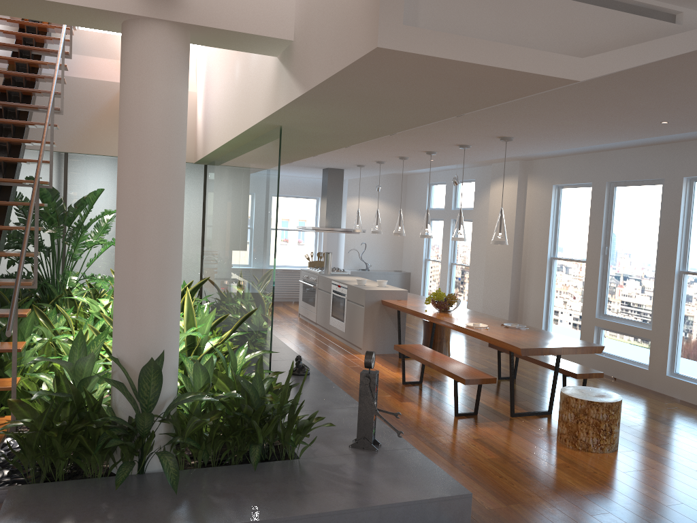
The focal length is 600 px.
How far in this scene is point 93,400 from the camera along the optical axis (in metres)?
2.95

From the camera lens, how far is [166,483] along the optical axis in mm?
2887

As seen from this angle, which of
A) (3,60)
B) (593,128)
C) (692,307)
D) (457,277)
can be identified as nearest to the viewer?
(593,128)

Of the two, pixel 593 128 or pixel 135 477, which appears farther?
pixel 593 128

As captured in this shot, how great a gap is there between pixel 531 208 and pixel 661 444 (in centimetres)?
442

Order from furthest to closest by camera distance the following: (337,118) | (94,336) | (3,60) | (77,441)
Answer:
(3,60) > (94,336) > (337,118) > (77,441)

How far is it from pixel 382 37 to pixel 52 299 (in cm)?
476

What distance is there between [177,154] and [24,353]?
6.04 feet

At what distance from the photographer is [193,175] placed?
23.6ft

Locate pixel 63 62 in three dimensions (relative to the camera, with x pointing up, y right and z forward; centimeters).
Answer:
(172, -246, 522)

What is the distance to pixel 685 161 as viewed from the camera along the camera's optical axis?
635cm

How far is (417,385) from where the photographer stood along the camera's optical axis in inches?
250

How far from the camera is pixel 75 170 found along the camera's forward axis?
675 cm

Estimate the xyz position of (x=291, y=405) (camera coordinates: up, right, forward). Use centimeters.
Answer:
(-77, -30, 324)

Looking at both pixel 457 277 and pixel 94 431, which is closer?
pixel 94 431

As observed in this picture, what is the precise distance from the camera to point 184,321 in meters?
4.09

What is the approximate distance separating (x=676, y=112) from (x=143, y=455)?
12.9 ft

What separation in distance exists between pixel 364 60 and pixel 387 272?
985 cm

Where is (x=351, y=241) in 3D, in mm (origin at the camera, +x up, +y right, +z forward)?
(404, 62, 12157)

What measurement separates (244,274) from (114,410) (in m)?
1.97

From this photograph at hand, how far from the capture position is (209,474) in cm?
302

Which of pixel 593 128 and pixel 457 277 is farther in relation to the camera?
pixel 457 277

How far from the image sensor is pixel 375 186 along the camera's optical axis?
40.2 ft
